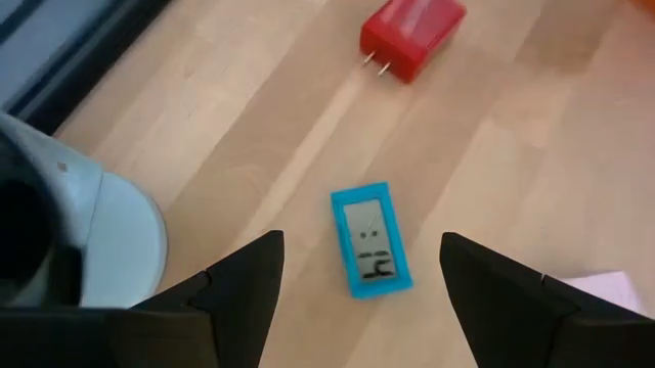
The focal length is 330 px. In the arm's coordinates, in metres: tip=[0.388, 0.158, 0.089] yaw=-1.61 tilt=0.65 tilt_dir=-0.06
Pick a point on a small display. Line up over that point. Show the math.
Small display: pixel (370, 240)
Where the gripper would land: (347, 263)
Error right in the image: about 0.014 m
Error up in the image: about 0.014 m
Image right, in the arm's axes = (cos(yaw), sin(yaw)) = (cos(-1.61), sin(-1.61)) = (-0.039, -0.999)
Image up, in the arm's axes = (-sin(yaw), cos(yaw)) = (0.999, -0.039)
Move = error right * image right + error up * image up = 0.014 * (-0.039, -0.999) + 0.014 * (0.999, -0.039) = (0.013, -0.015) m
Goal = tip + move = (0.388, 0.158) + (0.013, -0.015) = (0.401, 0.143) m
Length of the move = sqrt(0.013^2 + (-0.015)^2) = 0.01985 m
Already lined up (within 0.02 m)? 0.01985 < 0.02, so yes
